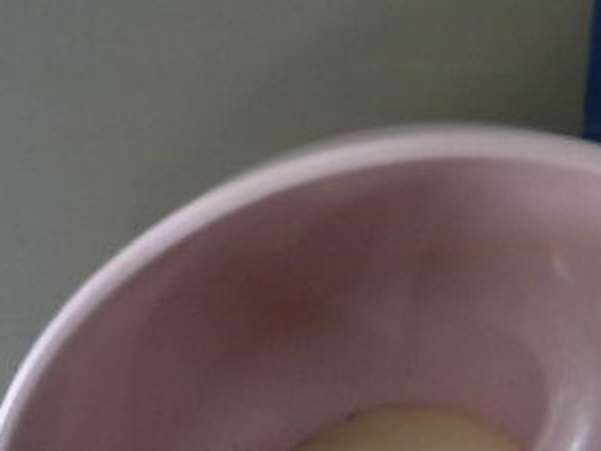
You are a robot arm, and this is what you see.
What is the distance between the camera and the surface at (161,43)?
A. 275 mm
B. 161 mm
B
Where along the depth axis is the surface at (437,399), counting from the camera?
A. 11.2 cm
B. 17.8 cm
B
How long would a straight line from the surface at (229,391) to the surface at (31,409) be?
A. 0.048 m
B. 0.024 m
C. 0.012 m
A
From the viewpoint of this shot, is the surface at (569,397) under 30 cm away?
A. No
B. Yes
B
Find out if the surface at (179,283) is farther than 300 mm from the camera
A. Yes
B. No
B
